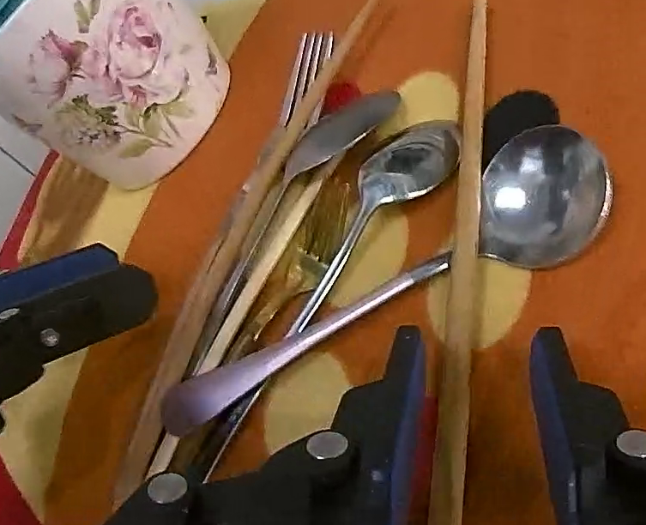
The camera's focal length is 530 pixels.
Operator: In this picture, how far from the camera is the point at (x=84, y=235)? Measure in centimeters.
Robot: Maybe 27.5 centimeters.
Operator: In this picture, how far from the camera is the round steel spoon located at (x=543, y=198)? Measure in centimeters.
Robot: Maybe 12.4 centimeters.
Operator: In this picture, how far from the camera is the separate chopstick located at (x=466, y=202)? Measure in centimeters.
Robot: Maybe 14.8 centimeters.
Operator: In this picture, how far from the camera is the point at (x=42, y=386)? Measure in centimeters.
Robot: Maybe 24.1 centimeters.
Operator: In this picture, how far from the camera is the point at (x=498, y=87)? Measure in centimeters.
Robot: Maybe 17.1 centimeters.
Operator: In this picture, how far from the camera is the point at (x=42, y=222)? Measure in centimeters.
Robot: Maybe 31.6 centimeters.
